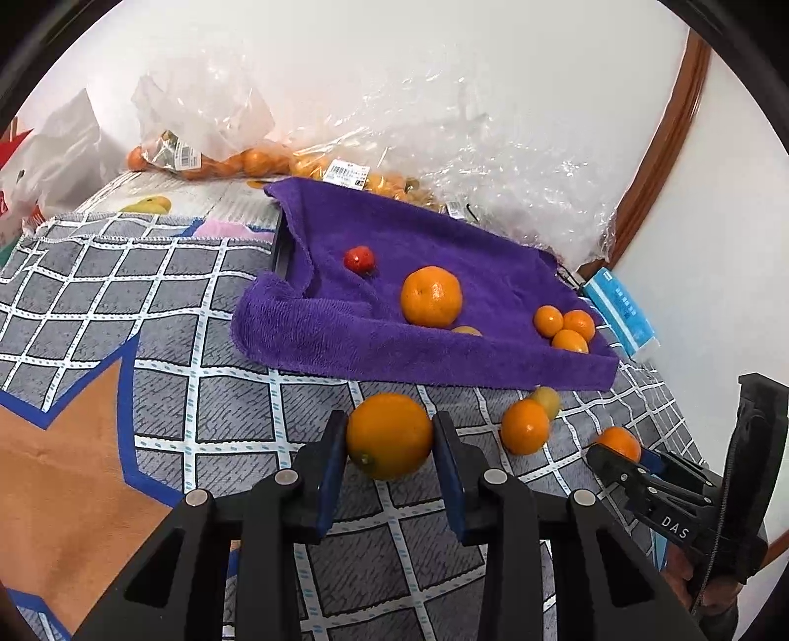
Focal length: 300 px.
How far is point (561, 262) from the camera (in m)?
0.460
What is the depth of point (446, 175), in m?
0.381
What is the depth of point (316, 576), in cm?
8.5
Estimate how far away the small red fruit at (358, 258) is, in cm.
21.8
